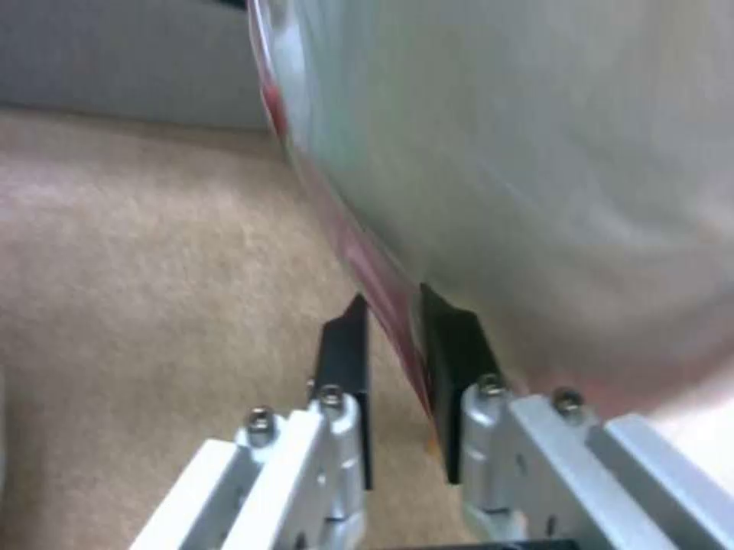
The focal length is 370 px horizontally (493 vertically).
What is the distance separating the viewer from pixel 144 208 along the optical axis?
0.555 meters

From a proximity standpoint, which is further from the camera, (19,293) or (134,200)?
(134,200)

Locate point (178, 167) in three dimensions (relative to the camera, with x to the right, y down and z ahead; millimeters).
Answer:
(-314, -135, 614)

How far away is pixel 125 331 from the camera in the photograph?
0.464 metres

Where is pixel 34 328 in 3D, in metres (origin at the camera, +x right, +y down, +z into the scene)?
(-0.388, 0.046, 0.429)

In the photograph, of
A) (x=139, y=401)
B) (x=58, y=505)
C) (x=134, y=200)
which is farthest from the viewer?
(x=134, y=200)

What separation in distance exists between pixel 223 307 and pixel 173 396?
4.52 inches

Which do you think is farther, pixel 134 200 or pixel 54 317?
pixel 134 200

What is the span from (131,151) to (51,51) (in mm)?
133

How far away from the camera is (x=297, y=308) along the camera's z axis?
1.881 feet

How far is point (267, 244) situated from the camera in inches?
24.08

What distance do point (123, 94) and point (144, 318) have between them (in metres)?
0.301

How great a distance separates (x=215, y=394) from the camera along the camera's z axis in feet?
1.537

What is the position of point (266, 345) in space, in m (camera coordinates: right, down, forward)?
(-0.143, 0.074, 0.525)

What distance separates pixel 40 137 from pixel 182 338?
0.328 metres

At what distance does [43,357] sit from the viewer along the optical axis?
41.8cm

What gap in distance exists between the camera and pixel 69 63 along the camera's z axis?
538 mm

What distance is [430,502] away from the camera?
0.503m

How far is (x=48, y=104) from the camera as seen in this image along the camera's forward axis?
56.3 centimetres

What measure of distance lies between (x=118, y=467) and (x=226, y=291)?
0.211 metres

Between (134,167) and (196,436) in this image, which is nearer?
(196,436)

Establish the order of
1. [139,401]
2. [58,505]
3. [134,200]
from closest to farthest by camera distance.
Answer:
[58,505]
[139,401]
[134,200]

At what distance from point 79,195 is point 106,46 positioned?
0.169 m
